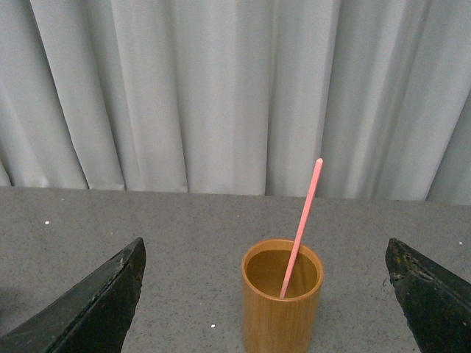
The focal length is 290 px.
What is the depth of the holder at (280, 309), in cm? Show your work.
True size ~ 7.4 cm
Edges: (243, 296), (319, 296)
Size in pixels = 319 - 243 = 76 px
Depth = focal length * true size / size in pixels = 290 * 7.4 / 76 = 28.2 cm
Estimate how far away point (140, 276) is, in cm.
9.4
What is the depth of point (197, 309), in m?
0.397
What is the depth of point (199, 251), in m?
0.491
